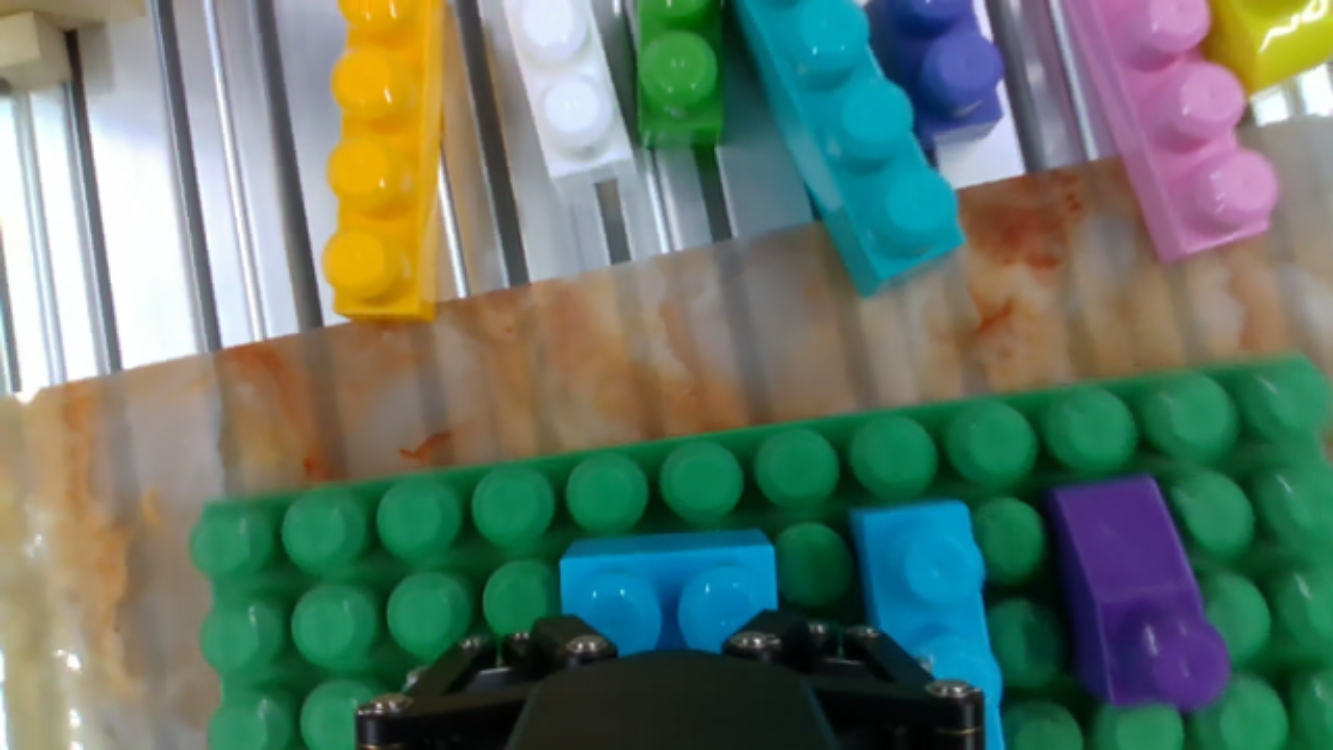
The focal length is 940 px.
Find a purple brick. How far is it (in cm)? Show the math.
Location: (1129, 584)
Endpoints: (1119, 480), (1159, 701)
Apparent size = sqrt((1159 - 1119)^2 + (701 - 480)^2) = 225 px
Physical size ≈ 6.2 cm
Depth = focal length * physical size / apparent size = 940 * 6.2 / 225 = 25.9 cm
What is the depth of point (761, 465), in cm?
28.8
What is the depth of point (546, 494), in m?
0.286
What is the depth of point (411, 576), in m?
0.293
